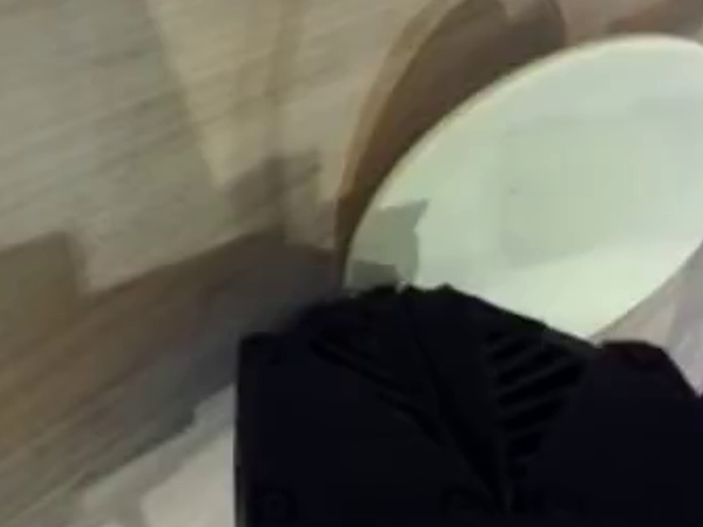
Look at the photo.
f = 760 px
Q: distance from camera to the spot at <181, 387>? Don't use digits.
A: seven inches
Q: Is the spot at <668, 97> less than 20 inches from the camera?
A: yep
Q: I'd like the distance from the camera to the spot at <19, 429>. Don't use digits.
A: five inches
Q: Please verify whether the lens is less than 3 inches from the spot at <133, 523>.
A: nope
Q: depth of the spot at <387, 332>
Don't use digits.
A: seven inches
Q: How far does the camera sit from the spot at <261, 446>? Don't use digits.
A: five inches
Q: Depth of the spot at <57, 519> from the viewer? Don't use digits.
A: six inches
